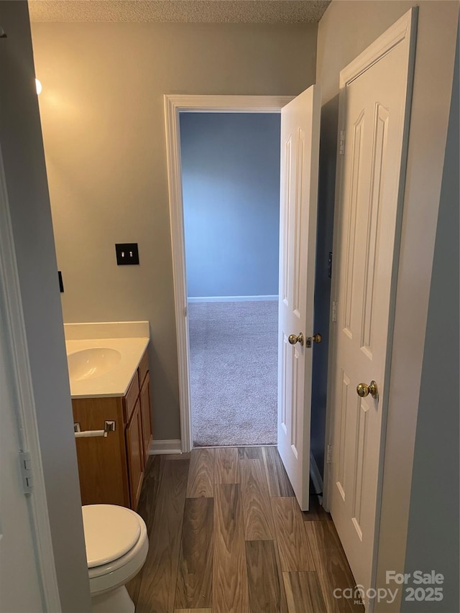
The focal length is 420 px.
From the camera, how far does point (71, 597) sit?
1.08 m

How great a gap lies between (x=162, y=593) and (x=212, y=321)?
154 inches

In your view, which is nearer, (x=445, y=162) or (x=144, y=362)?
(x=445, y=162)

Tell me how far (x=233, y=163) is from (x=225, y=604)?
5.20 meters

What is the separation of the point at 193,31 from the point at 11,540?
94.1 inches

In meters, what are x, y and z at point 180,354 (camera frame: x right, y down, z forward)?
(-0.31, 0.30, 2.63)

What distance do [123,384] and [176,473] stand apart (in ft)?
3.03

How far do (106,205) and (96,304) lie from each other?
0.60 m

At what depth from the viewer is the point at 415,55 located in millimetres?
1160

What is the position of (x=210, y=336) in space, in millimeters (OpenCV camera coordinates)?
(-238, 364, 5039)

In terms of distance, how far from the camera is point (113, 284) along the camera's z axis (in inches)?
101

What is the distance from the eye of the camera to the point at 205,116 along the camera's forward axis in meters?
5.61

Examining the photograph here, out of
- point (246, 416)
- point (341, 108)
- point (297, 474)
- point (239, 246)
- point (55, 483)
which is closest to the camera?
point (55, 483)

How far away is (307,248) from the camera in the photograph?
193 cm

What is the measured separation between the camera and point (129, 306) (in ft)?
8.48

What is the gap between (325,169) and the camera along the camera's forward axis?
2.13 m

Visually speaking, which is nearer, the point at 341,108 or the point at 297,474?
the point at 341,108

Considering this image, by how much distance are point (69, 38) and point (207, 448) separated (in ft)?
8.34

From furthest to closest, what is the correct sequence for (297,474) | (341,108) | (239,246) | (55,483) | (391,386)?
(239,246) > (297,474) > (341,108) > (391,386) > (55,483)

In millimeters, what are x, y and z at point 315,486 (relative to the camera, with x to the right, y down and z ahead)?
(491, 1035, 2410)

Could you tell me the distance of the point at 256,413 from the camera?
10.6 feet

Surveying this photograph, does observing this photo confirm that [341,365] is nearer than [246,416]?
Yes

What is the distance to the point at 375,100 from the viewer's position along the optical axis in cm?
145
